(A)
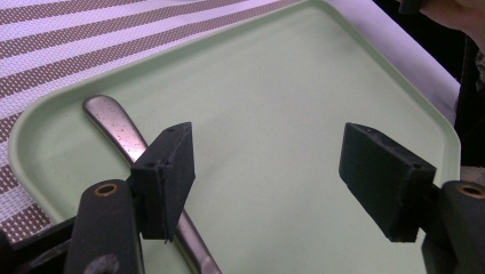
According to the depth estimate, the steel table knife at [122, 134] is 5.3 inches from the camera.
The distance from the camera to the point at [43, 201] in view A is 3.9 inches.
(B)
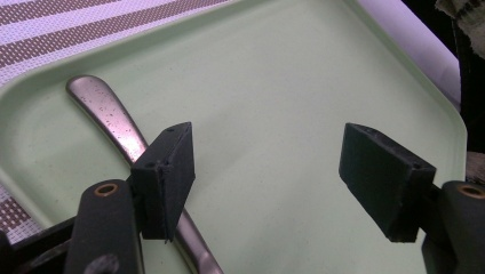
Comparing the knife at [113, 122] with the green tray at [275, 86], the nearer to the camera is the knife.
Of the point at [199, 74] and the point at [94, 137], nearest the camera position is the point at [94, 137].
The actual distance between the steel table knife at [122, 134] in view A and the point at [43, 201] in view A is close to 1.9 inches.
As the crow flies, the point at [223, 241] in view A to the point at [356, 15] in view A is 16.3 inches.
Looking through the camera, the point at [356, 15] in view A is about 15.6 inches away.
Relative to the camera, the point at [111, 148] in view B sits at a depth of 4.7 inches.
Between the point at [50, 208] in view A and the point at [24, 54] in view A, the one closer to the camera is the point at [50, 208] in view A.
